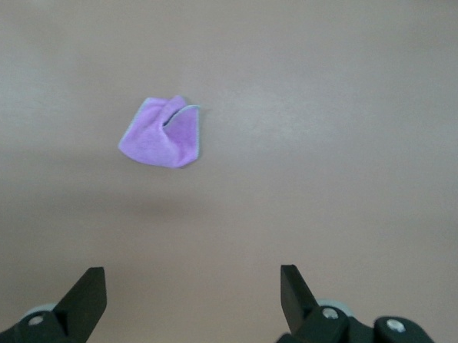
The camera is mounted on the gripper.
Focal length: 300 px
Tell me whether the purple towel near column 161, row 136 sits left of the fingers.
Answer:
yep
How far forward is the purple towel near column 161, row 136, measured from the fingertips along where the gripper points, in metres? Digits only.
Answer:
0.367
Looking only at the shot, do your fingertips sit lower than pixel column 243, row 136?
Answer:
yep
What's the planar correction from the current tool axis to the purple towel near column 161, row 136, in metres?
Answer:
left: 0.077; up: 0.061
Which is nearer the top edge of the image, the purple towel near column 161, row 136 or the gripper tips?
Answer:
the purple towel near column 161, row 136
